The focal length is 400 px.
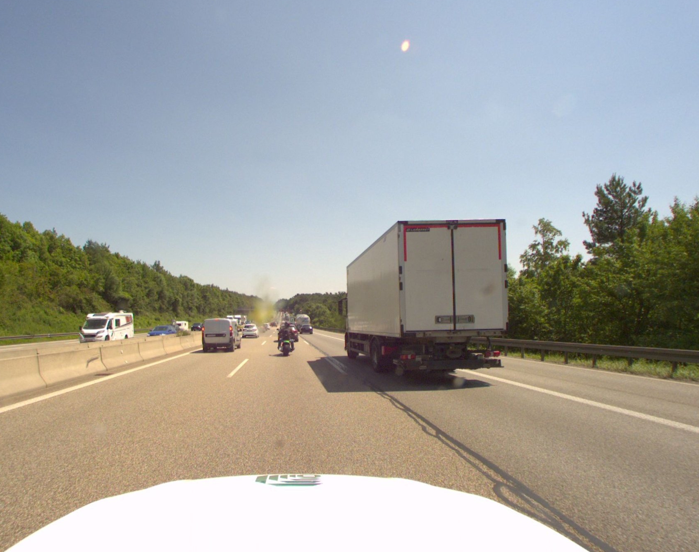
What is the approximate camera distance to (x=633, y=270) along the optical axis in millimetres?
19232

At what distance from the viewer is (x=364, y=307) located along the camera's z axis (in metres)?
13.9

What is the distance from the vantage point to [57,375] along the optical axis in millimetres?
9359

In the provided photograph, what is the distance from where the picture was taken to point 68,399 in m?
7.46

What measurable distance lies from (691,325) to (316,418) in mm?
18359

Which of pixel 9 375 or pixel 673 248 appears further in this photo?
pixel 673 248

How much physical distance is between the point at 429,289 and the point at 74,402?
8046 mm

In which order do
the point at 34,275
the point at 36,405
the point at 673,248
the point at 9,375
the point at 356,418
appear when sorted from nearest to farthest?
1. the point at 356,418
2. the point at 36,405
3. the point at 9,375
4. the point at 673,248
5. the point at 34,275

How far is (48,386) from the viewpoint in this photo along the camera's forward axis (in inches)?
342

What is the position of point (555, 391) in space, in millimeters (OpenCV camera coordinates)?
(4232, 2456, 9063)

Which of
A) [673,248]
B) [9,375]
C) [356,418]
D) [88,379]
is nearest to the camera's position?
[356,418]

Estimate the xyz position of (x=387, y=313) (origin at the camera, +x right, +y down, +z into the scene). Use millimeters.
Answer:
(917, 1035, 11008)

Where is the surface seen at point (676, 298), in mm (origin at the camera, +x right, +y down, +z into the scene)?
(12556, 1064, 18192)

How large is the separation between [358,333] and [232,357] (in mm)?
6898

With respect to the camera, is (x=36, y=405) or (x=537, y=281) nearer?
(x=36, y=405)

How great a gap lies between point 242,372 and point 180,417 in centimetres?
622

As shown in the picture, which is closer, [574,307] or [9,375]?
[9,375]

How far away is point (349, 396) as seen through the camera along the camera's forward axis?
8300 millimetres

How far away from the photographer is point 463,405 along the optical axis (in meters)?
7.54

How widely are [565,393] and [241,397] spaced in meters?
6.62

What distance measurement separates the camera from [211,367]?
13.7 metres

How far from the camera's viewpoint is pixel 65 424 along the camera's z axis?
544 cm

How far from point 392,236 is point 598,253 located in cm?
1607
